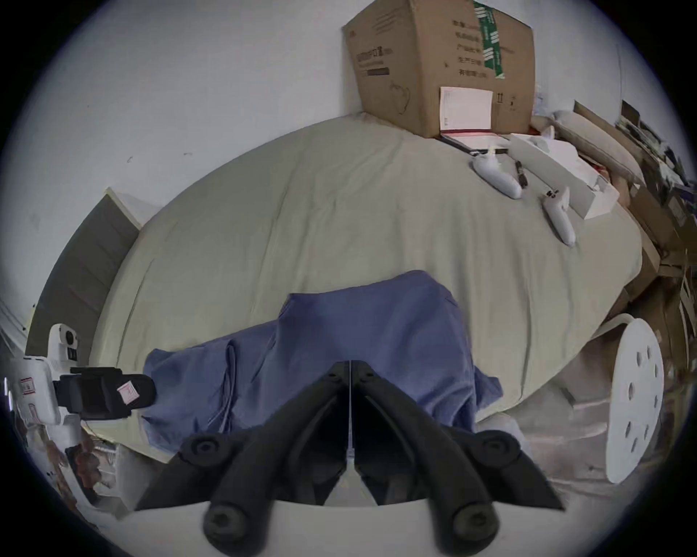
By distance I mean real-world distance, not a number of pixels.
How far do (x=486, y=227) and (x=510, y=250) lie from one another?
51mm

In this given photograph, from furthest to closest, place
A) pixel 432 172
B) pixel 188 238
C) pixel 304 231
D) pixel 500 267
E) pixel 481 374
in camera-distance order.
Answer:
pixel 188 238 > pixel 432 172 > pixel 304 231 > pixel 500 267 > pixel 481 374

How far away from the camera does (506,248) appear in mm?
228

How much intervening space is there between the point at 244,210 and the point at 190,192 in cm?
66.6

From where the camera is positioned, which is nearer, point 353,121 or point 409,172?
point 409,172

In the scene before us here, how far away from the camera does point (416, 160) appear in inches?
15.65

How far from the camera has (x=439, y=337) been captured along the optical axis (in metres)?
0.17

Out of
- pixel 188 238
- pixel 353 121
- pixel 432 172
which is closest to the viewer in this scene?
pixel 432 172

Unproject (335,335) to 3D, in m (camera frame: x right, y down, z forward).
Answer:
(-0.012, 0.055, 0.196)

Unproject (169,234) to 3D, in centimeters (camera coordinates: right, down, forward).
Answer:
(-61.1, -15.1, 52.0)

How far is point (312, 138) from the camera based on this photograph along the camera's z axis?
2.157 feet

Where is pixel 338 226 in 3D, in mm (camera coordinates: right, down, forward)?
(-15, -81, 312)

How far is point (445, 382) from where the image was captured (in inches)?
5.95

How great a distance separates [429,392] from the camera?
15.0 centimetres

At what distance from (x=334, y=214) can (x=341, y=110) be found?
0.89 m

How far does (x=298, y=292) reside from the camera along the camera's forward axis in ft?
0.84

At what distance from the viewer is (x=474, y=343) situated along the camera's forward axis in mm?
176

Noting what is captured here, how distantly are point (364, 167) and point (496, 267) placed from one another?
338 mm

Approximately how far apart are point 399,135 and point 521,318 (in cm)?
58.4

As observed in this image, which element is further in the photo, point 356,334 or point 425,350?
point 356,334

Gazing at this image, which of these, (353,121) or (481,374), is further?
(353,121)

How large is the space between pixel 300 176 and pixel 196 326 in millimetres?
398

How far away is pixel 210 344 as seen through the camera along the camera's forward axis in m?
0.23
